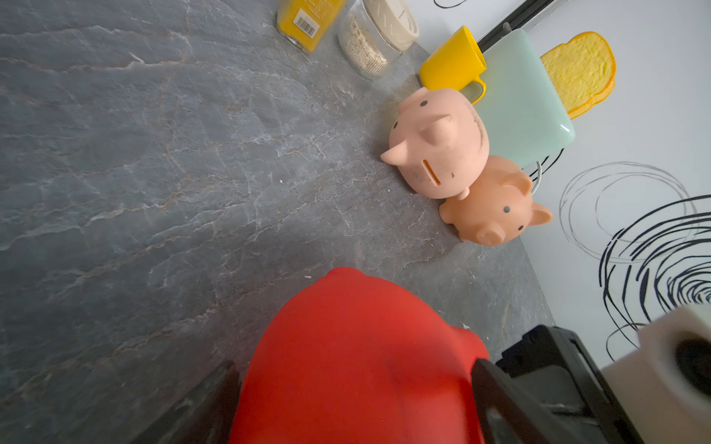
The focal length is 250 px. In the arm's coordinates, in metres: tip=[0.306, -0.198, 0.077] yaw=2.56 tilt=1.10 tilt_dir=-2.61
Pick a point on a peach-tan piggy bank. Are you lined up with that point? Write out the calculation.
Peach-tan piggy bank: at (438, 151)
Where the gripper would land if lowered straight down: (353, 365)
Error right in the image ≈ 0.123 m
Error up in the image ≈ 0.177 m
Image right, in the arm's axes = (cos(yaw), sin(yaw)) = (cos(2.56), sin(2.56)) = (-0.836, 0.549)
Image up, in the arm's axes = (-sin(yaw), cos(yaw)) = (-0.549, -0.836)
Move = error right × image right + error up × image up = 0.123 × (-0.836, 0.549) + 0.177 × (-0.549, -0.836) = (-0.200, -0.080) m
New position = tip + move = (0.306, -0.198) + (-0.200, -0.080) = (0.106, -0.278) m
Distance to move = √((-0.200)² + (-0.080)²) = 0.215 m
Lined up (within 0.02 m)? 0.215 ≥ 0.02, so no
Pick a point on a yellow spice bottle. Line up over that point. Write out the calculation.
Yellow spice bottle: at (304, 17)
Where the gripper would land if lowered straight down: (353, 365)
Error right in the image ≈ -0.020 m
Error up in the image ≈ 0.273 m
Image right, in the arm's axes = (cos(yaw), sin(yaw)) = (cos(2.56), sin(2.56)) = (-0.836, 0.549)
Image up, in the arm's axes = (-sin(yaw), cos(yaw)) = (-0.549, -0.836)
Move = error right × image right + error up × image up = -0.020 × (-0.836, 0.549) + 0.273 × (-0.549, -0.836) = (-0.133, -0.239) m
New position = tip + move = (0.306, -0.198) + (-0.133, -0.239) = (0.173, -0.437) m
Distance to move = √((-0.133)² + (-0.239)²) = 0.274 m
Already lined up (within 0.02 m)? 0.274 ≥ 0.02, so no
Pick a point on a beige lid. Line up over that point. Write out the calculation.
Beige lid: at (391, 14)
Where the gripper would land if lowered straight down: (353, 365)
Error right in the image ≈ 0.059 m
Error up in the image ≈ 0.316 m
Image right, in the arm's axes = (cos(yaw), sin(yaw)) = (cos(2.56), sin(2.56)) = (-0.836, 0.549)
Image up, in the arm's axes = (-sin(yaw), cos(yaw)) = (-0.549, -0.836)
Move = error right × image right + error up × image up = 0.059 × (-0.836, 0.549) + 0.316 × (-0.549, -0.836) = (-0.223, -0.232) m
New position = tip + move = (0.306, -0.198) + (-0.223, -0.232) = (0.083, -0.430) m
Distance to move = √((-0.223)² + (-0.232)²) = 0.322 m
Already lined up (within 0.02 m)? 0.322 ≥ 0.02, so no
